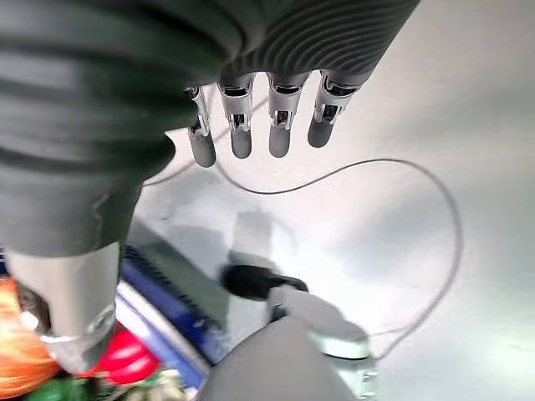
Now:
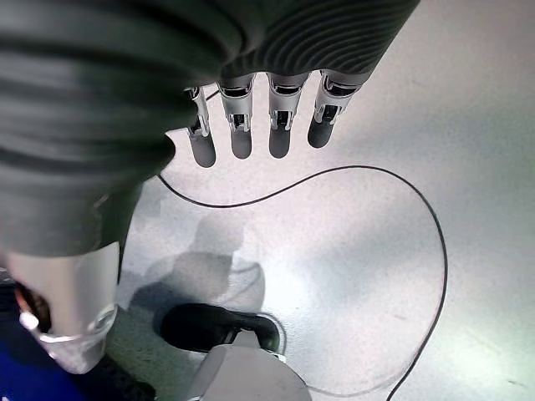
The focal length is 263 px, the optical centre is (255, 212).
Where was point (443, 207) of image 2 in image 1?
[460, 195]
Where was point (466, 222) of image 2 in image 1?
[482, 208]
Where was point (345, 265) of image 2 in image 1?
[368, 242]
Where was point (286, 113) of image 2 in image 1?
on the gripper
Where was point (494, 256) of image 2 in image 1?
[506, 239]
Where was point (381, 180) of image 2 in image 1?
[404, 171]
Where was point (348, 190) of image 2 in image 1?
[373, 180]
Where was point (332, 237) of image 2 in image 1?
[358, 219]
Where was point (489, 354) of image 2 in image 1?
[495, 322]
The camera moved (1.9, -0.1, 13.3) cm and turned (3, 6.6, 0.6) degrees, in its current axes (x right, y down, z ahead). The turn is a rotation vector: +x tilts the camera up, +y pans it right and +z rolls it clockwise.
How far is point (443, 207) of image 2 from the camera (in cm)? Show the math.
Same point in image 1: (460, 195)
Lens distortion: small
Corrected for the turn = (460, 195) rotated by (-3, -6.6, -0.6) degrees = (415, 208)
Parallax in x = 415 - 443 = -28 px
Pixels from centre = 415 - 255 = 160 px
Depth = (focal length × move right - pixels from centre × move ahead) / parallax = (263 × 1.9 - 160 × 13.3) / (-28) = (499.7 - 2128) / (-28) = -1628.3 / (-28) = 58.2 cm
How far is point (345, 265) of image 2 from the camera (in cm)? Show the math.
Same point in image 1: (368, 242)
Lens distortion: small
Corrected for the turn = (368, 242) rotated by (-3, -6.6, -0.6) degrees = (335, 254)
Parallax in y = 254 - 265 = -11 px
Pixels from centre = 254 - 212 = 42 px
Depth = (focal length × move down - pixels from centre × move ahead) / parallax = (263 × (-0.1) - 42 × 13.3) / (-11) = (-26.3 - 558.6) / (-11) = -584.9 / (-11) = 53.2 cm
